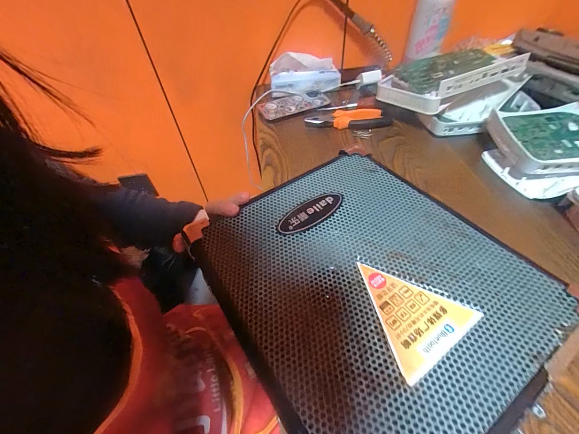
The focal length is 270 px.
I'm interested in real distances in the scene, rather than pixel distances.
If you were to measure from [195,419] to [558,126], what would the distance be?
23.62 inches

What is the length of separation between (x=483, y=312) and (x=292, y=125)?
432 millimetres

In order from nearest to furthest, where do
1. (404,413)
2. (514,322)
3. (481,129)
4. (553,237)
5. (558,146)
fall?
(404,413)
(514,322)
(553,237)
(558,146)
(481,129)

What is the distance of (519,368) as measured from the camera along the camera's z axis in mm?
157

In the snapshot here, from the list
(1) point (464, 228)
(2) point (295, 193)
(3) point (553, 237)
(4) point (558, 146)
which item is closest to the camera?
(1) point (464, 228)

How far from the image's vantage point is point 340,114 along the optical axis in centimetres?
49.0

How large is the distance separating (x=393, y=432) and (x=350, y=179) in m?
0.199

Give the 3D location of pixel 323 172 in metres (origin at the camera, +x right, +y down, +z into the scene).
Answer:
(0.035, -0.046, 0.282)

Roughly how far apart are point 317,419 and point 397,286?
10.0 centimetres

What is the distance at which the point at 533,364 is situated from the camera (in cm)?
15.7

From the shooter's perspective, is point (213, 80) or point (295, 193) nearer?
point (295, 193)

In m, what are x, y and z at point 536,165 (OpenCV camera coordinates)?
(0.313, -0.065, 0.343)

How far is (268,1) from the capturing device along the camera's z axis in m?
0.322

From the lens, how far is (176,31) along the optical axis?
1.851ft

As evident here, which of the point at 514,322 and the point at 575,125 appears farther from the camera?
the point at 575,125

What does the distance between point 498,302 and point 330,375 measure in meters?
0.123

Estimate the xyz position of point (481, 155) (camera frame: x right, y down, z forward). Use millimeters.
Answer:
(289, -92, 407)

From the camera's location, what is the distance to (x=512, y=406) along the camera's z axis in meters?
0.146

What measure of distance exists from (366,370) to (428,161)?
0.354 m

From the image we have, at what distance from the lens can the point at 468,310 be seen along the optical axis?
180 mm

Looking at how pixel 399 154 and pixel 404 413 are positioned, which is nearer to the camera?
pixel 404 413

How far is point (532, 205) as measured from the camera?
34.8 centimetres

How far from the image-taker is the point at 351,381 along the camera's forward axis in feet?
0.524
